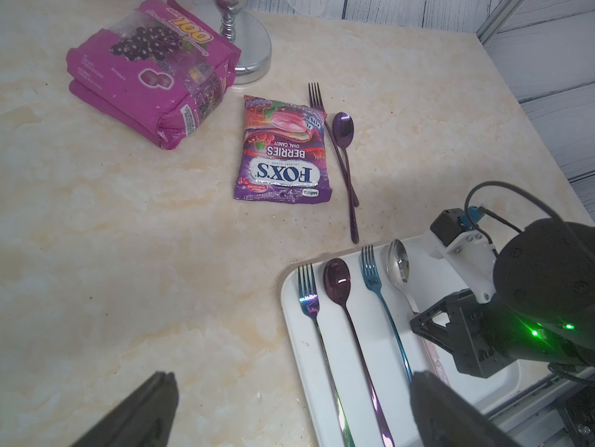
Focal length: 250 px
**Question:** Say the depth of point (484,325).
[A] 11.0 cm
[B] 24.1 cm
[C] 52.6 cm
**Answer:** B

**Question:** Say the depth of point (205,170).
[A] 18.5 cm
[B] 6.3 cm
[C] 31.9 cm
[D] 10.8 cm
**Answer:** C

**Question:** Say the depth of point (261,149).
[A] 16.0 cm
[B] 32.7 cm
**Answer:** B

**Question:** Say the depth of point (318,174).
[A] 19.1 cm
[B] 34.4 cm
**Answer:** B

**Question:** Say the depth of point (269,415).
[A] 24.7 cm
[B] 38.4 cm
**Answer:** A

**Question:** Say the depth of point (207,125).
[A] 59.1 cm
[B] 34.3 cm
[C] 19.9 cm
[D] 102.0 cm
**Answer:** B

